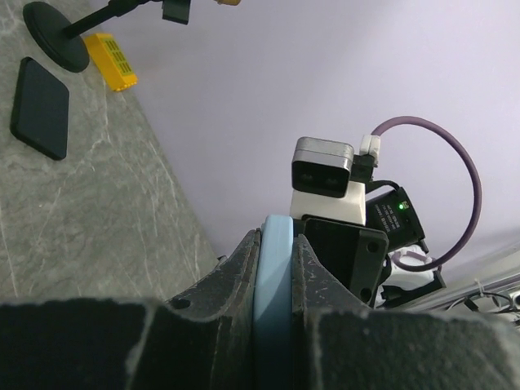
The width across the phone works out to 7.6 cm.
